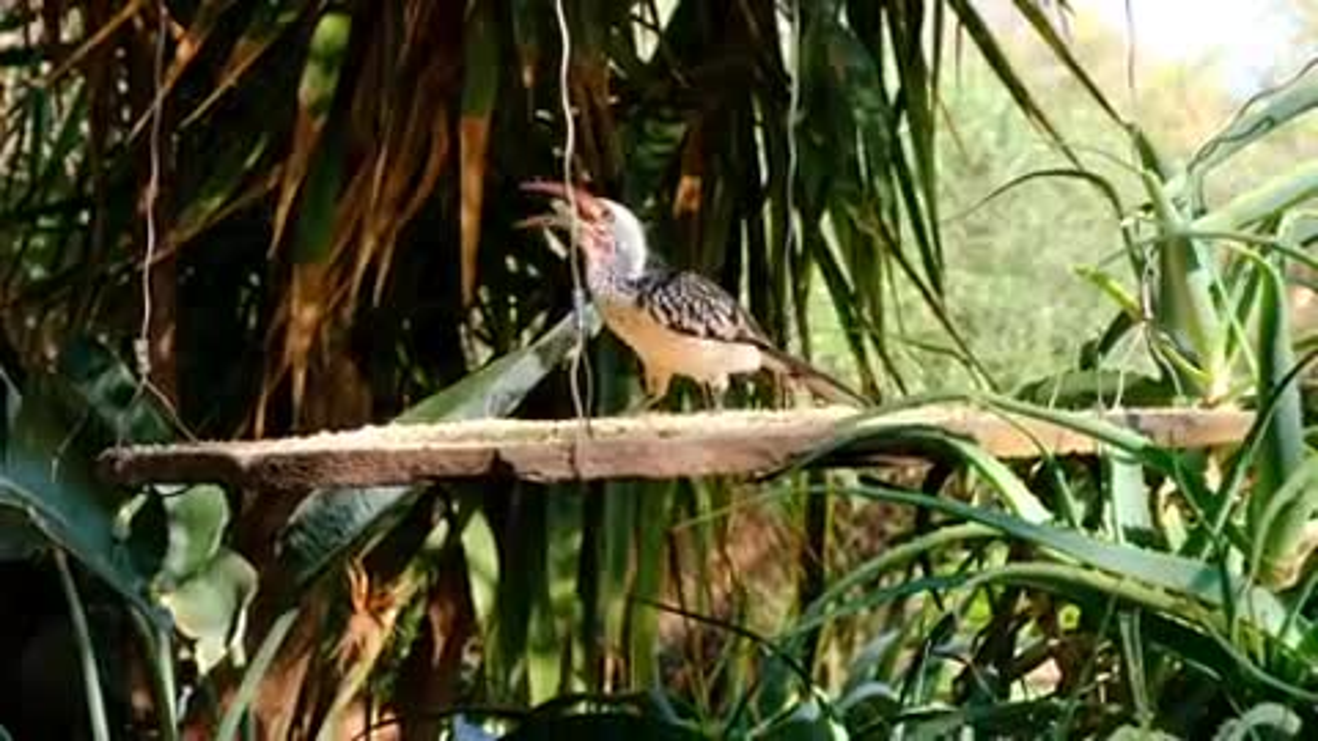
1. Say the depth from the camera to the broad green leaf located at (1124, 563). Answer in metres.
2.90 m
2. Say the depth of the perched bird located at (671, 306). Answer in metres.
3.91 m
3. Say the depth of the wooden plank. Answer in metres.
3.17 m
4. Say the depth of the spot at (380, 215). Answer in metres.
4.78 m
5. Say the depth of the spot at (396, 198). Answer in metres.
4.83 m
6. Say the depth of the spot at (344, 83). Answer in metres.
4.94 m
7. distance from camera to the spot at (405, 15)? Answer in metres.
4.82 m
